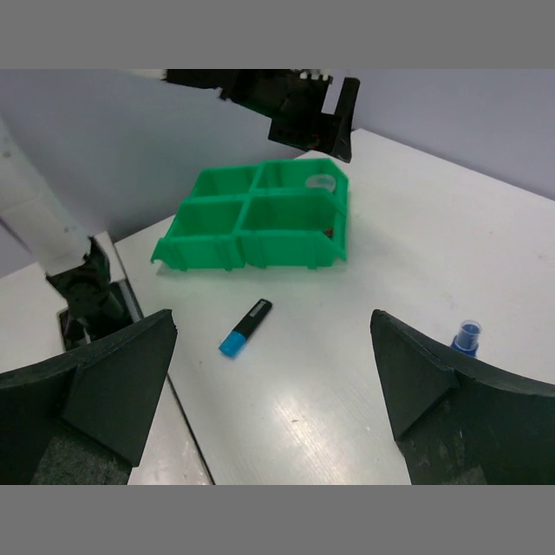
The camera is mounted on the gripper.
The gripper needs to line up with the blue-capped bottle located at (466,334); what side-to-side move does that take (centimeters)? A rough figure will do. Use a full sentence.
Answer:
The lateral shift required before the jaws line up with the blue-capped bottle located at (466,334) is 17 cm right.
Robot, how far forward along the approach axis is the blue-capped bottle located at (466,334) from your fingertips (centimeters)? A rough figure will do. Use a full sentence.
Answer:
Moving straight along its axis, the tool tip reaches the level of the blue-capped bottle located at (466,334) after 7 cm.
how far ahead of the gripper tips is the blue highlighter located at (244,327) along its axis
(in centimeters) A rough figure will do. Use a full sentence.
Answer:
The blue highlighter located at (244,327) lies ahead of the gripper tips, along the gripper axis, by 18 cm.
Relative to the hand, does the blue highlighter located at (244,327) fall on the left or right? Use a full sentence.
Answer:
In this image, the blue highlighter located at (244,327) sits on the gripper's left.
